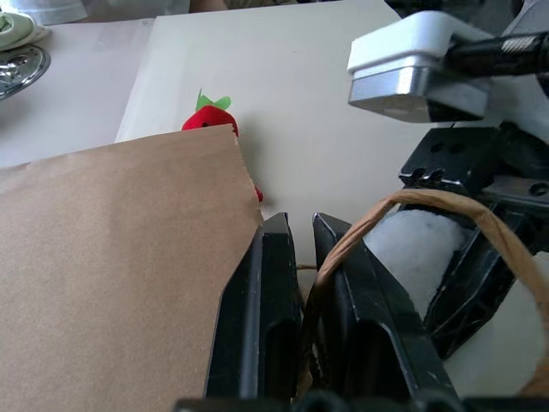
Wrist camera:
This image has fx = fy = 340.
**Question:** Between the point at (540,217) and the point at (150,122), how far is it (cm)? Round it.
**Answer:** The straight-line distance between the point at (150,122) and the point at (540,217) is 34 cm.

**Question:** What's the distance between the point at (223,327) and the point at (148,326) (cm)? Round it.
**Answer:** The point at (148,326) lies at a distance from the point at (223,327) of about 4 cm.

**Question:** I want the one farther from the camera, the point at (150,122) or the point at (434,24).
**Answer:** Between the point at (150,122) and the point at (434,24), the greater distance from the camera belongs to the point at (150,122).

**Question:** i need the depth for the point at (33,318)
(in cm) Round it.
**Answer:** From where the picture was taken, the point at (33,318) is about 10 cm away.

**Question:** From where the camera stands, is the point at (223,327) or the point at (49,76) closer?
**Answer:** When the point at (223,327) and the point at (49,76) are compared by distance to the camera, the closer is the point at (223,327).

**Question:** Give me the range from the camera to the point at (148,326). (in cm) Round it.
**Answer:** The point at (148,326) appears at a camera distance of 10 cm.

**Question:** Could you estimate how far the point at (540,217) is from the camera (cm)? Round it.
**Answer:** The depth at the point at (540,217) is 11 cm.

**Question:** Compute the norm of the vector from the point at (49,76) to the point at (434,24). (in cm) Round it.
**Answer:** From the point at (49,76) to the point at (434,24) it is 50 cm.

